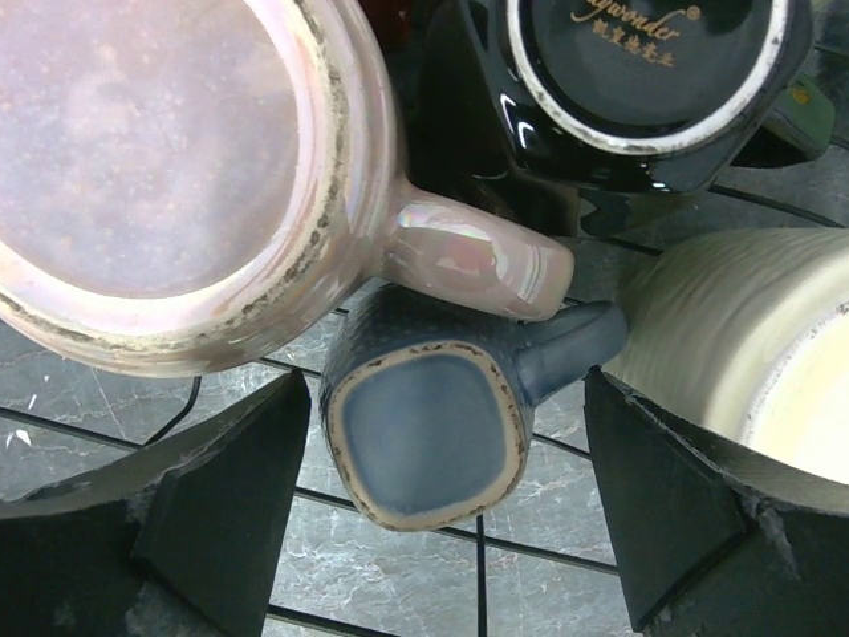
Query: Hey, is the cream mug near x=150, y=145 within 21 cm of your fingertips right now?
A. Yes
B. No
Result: A.
